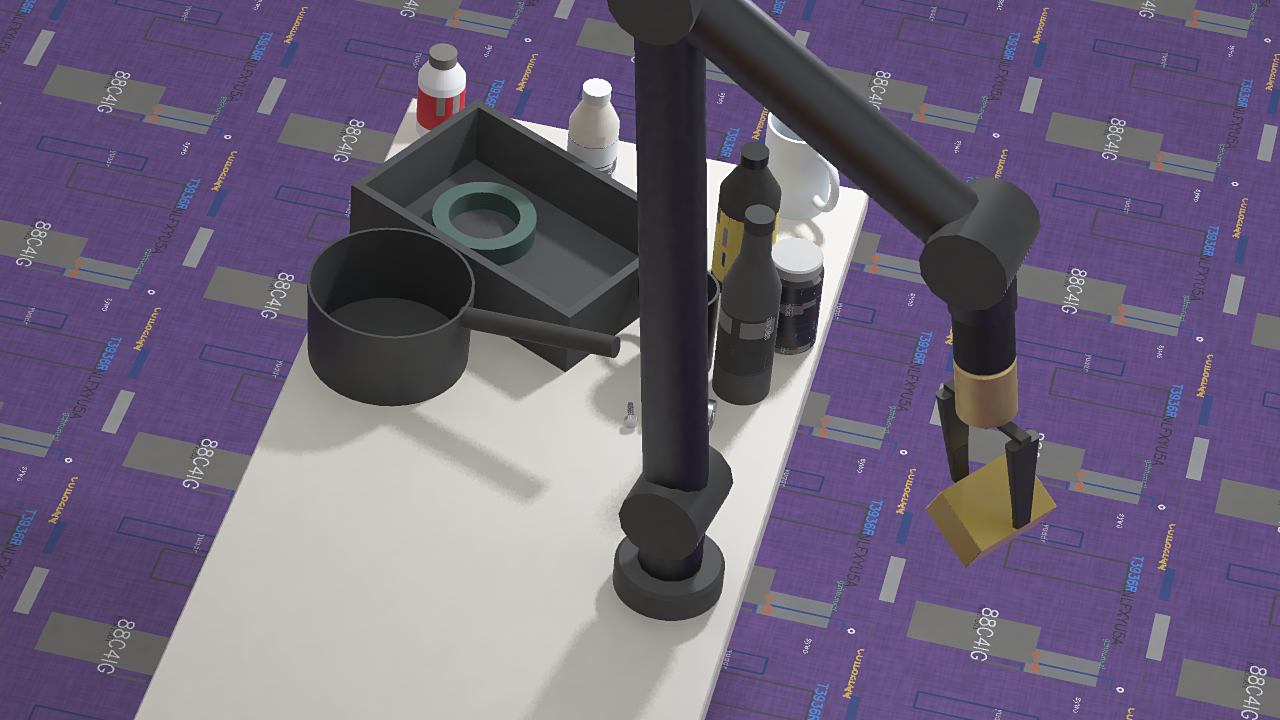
(1) So how far away from us is the box at 983,512 in this picture? I need it in m. Leave out the unit.
Solution: 4.28
(2) Distance of the pot at 407,318 relative to the box at 983,512? I need it in m. Leave out the unit.
Solution: 0.79
(3) How far off is the bottle at 748,315 from the spot at pixel 464,115? I need it in m. Leave out the unit.
Solution: 0.46
(4) What's the depth to the bottle at 748,315? I need it in m. Leave out the unit.
Solution: 4.66
(5) Is the spot at pixel 459,448 out past 2m from the camera? Answer yes or no.
Solution: Yes.
(6) Has the pot at 407,318 got more than 6.1m of space between it and the camera? Answer yes or no.
Solution: No.
(7) Camera-to-spot at pixel 250,708 range? I need it in m. Leave out the unit.
Solution: 4.38
(8) What depth would a depth sensor at the camera report for the spot at pixel 843,315? I need it in m. Leave out the unit.
Solution: 5.82
